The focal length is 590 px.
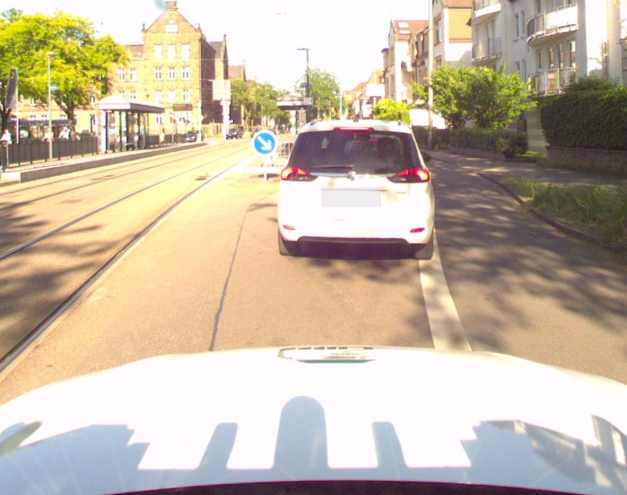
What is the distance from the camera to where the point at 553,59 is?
26.6 metres

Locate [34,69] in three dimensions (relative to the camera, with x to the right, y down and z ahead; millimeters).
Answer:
(-24866, -15626, 50449)

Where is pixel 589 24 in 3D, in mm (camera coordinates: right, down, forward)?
(11622, -9176, 23177)

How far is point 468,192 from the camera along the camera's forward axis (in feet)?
44.8

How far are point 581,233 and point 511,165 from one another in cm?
1276

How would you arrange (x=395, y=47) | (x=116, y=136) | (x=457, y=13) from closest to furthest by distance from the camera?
1. (x=116, y=136)
2. (x=457, y=13)
3. (x=395, y=47)

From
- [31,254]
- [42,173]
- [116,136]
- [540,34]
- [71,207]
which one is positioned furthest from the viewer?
[116,136]

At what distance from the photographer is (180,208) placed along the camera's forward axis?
448 inches

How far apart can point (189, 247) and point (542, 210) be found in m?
6.23

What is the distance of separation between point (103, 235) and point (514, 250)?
576 centimetres

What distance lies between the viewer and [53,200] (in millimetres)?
13162

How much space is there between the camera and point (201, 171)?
21026 mm

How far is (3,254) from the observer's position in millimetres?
7645

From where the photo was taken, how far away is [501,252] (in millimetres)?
7317

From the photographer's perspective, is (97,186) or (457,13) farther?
(457,13)

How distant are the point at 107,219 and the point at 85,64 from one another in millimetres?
50027

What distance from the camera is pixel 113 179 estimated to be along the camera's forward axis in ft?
60.6

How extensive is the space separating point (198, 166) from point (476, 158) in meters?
11.9

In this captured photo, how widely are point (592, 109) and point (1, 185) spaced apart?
16492 mm

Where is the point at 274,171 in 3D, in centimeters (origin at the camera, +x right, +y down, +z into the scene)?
(-119, -233, 1780)

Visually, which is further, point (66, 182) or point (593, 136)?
point (66, 182)

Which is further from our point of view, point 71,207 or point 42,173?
point 42,173

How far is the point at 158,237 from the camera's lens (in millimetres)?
8458
